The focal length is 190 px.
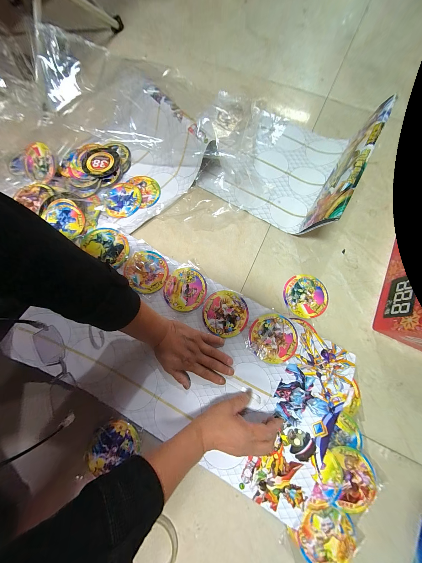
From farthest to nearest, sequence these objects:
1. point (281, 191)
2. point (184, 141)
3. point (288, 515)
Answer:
point (281, 191) → point (184, 141) → point (288, 515)

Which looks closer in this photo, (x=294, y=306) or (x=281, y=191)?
(x=294, y=306)

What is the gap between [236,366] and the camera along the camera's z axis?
0.384 meters

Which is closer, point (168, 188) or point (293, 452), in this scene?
point (293, 452)

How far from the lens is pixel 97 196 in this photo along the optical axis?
0.475m

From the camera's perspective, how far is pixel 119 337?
39.6 centimetres

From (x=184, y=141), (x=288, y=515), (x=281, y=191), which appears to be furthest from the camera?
(x=281, y=191)

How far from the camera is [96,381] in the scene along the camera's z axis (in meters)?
0.377

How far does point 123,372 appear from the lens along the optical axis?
0.384 m

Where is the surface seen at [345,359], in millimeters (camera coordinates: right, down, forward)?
(269, 156, 377)

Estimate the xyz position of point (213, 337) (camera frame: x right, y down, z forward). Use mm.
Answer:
(6, 115, 386)

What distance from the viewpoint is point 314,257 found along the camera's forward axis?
0.439 meters

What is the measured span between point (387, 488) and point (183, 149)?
78.4 centimetres

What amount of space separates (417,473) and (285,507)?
0.826 feet

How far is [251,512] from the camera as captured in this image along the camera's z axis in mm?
329

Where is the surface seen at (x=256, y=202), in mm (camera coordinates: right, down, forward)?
(115, -196, 469)

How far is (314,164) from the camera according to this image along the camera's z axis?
0.498 meters

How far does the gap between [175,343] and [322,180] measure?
1.737ft

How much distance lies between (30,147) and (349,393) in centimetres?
93.3

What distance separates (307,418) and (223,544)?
25.1cm

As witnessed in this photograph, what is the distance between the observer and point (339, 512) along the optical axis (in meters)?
0.325

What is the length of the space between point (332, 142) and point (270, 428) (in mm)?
700

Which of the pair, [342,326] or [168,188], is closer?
[342,326]
